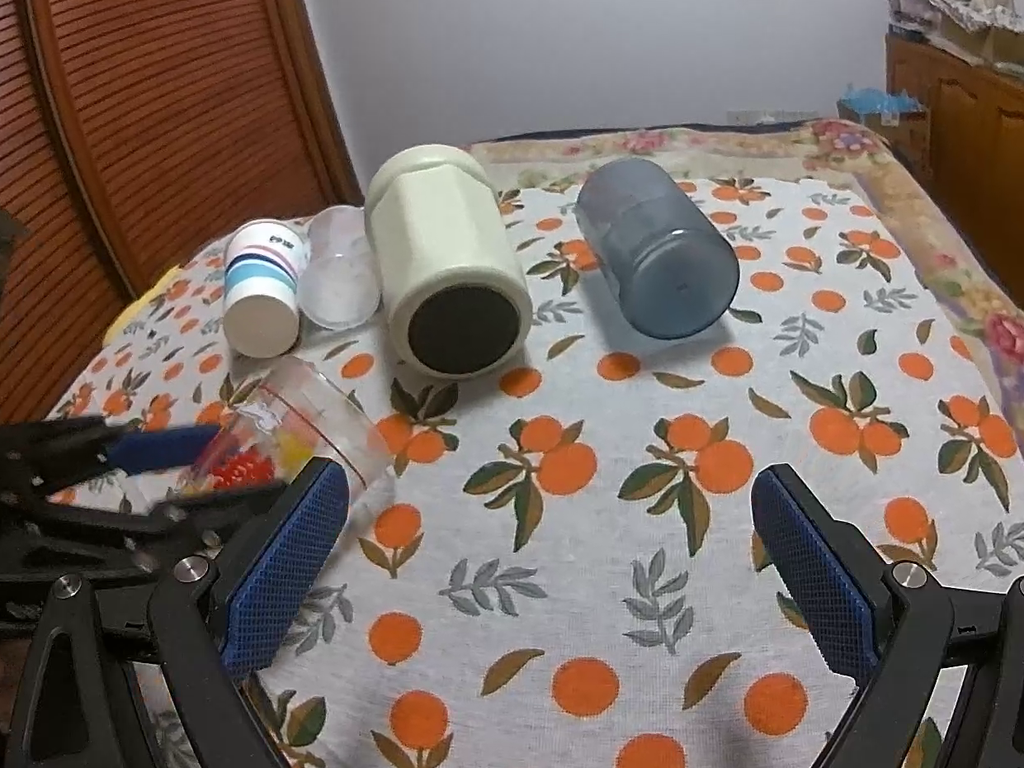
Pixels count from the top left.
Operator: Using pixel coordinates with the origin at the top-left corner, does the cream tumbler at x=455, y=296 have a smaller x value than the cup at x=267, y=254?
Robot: no
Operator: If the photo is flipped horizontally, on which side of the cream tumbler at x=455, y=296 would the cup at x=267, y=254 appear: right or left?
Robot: right
